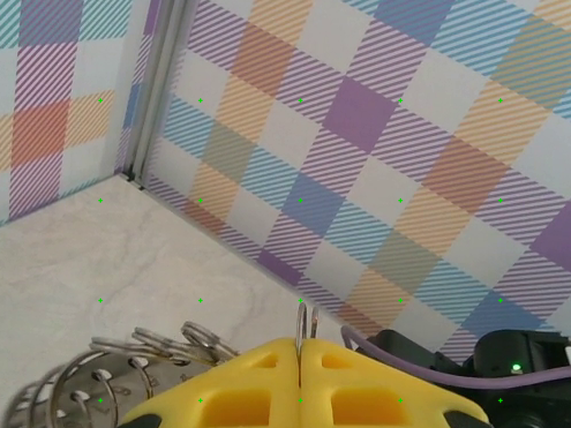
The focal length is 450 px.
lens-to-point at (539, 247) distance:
64 cm
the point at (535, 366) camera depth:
32 cm
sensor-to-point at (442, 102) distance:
61 cm
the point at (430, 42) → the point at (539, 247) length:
33 cm
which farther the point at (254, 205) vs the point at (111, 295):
The point at (254, 205)
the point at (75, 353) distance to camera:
54 cm
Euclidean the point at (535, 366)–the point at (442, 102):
40 cm
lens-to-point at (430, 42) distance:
59 cm
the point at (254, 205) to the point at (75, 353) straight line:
38 cm
